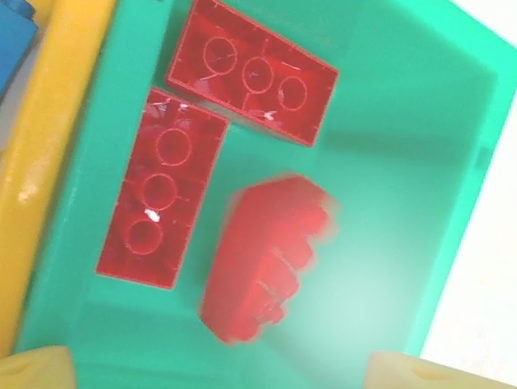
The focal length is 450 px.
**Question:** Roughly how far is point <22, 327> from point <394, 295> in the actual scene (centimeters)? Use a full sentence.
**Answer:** The direct distance between point <22, 327> and point <394, 295> works out to 11.3cm.

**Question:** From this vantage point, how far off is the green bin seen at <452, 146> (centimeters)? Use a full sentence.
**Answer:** The range from the camera to the green bin seen at <452, 146> is 14.9cm.

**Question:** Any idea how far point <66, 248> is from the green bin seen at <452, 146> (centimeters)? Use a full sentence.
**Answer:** Measured in 3D, the distance from point <66, 248> to the green bin seen at <452, 146> is 12.1cm.

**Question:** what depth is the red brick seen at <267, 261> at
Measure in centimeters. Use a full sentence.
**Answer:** The scene depth at the red brick seen at <267, 261> is 15.2cm.

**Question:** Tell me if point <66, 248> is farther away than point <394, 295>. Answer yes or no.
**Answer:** No

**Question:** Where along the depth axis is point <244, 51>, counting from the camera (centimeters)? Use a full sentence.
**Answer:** The image puts point <244, 51> at a depth of 15.9cm.

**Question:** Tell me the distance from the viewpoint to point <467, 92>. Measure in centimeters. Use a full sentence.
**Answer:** In this image, the depth of point <467, 92> is roughly 14.9cm.

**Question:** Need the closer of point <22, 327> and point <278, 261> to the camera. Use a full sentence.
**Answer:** Of the two, point <22, 327> and point <278, 261>, the one nearest the camera is point <22, 327>.

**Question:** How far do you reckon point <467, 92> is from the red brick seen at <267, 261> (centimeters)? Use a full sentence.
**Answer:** Point <467, 92> and the red brick seen at <267, 261> are 8.4cm apart.

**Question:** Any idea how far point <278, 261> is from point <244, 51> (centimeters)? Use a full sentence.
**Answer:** The real-world distance between point <278, 261> and point <244, 51> is approximately 7.4cm.

